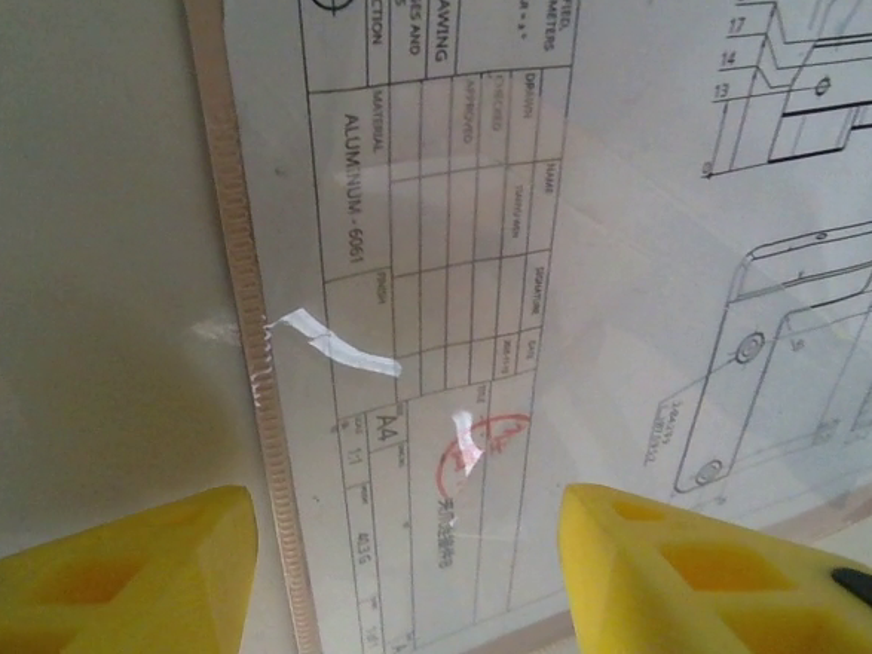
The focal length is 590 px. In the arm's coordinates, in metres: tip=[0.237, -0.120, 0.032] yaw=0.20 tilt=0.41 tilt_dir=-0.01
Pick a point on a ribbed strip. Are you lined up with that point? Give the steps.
Ribbed strip: pixel (263, 385)
Going straight down, the gripper lands at: (374, 451)
Error right in the image ~ -0.017 m
Error up in the image ~ 0.021 m
Image right, in the arm's axes = (cos(yaw), sin(yaw)) = (cos(0.20), sin(0.20)) = (0.980, 0.199)
Image up, in the arm's axes = (-sin(yaw), cos(yaw)) = (-0.199, 0.980)
Move = error right * image right + error up * image up = -0.017 * (0.980, 0.199) + 0.021 * (-0.199, 0.980) = (-0.021, 0.017) m
Target = tip + move = (0.237, -0.120) + (-0.021, 0.017) = (0.216, -0.103) m
Distance to move = sqrt((-0.021)**2 + 0.017**2) = 0.027 m
Lined up (within 0.02 m)? 0.027 >= 0.02, so no
